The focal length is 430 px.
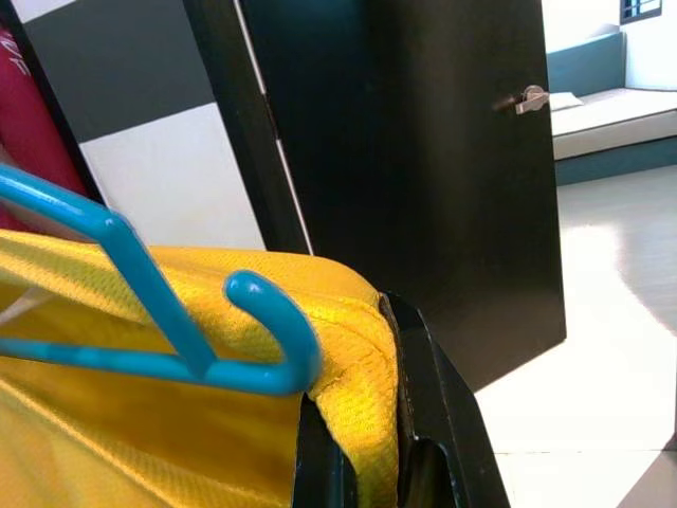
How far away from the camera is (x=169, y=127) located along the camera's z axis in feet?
2.566

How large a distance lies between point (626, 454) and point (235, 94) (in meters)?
1.121

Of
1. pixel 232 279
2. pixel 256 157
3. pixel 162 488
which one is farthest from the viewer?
pixel 256 157

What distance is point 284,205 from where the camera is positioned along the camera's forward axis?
0.864m

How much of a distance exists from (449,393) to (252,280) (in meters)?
0.036

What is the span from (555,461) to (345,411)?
3.785 ft

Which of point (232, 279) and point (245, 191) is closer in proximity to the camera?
point (232, 279)

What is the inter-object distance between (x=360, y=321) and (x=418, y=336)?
0.042 ft

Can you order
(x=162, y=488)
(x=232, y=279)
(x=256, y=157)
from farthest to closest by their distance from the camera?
(x=256, y=157) > (x=162, y=488) > (x=232, y=279)

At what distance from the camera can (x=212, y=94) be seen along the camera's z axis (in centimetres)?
76.0

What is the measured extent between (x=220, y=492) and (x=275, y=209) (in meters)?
0.767

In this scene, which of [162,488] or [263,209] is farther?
[263,209]

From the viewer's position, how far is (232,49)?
2.490ft

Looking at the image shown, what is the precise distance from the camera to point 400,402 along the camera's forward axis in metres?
0.067

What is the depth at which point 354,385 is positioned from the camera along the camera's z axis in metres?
0.067

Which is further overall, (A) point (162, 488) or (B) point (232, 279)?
(A) point (162, 488)

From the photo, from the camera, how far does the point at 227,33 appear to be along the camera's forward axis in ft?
2.455

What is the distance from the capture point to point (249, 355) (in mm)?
74

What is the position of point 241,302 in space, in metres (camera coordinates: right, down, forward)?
(-0.014, 0.008, 0.063)

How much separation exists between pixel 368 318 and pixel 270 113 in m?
0.816

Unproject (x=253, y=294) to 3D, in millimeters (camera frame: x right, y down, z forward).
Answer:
(-12, 7, 63)

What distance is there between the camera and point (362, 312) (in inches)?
2.98

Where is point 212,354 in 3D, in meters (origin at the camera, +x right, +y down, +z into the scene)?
(-0.024, 0.020, 0.081)
